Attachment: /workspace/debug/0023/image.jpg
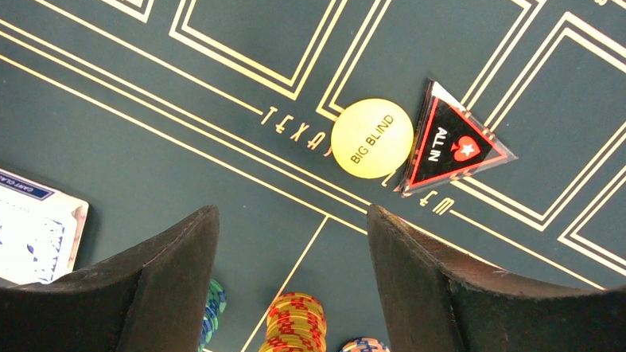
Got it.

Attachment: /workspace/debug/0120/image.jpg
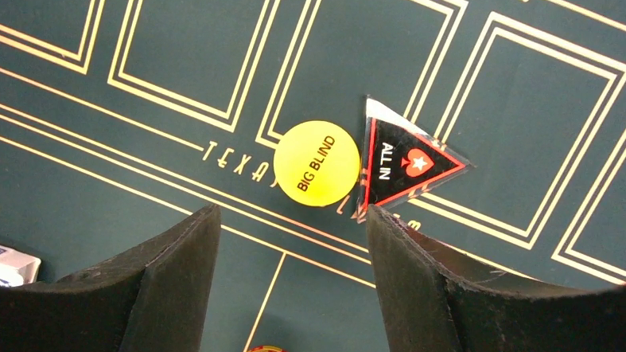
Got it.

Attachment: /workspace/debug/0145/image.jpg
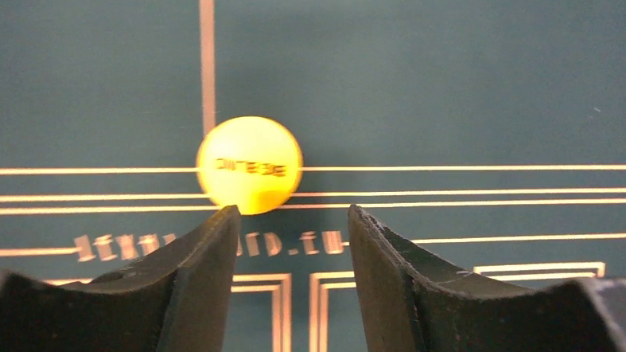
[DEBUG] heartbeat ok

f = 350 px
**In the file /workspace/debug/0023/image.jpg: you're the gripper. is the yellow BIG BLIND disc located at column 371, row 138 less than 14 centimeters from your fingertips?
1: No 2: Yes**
2

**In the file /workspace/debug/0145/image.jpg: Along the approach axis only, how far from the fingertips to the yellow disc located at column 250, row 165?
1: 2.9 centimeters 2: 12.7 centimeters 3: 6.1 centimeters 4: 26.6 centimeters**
1

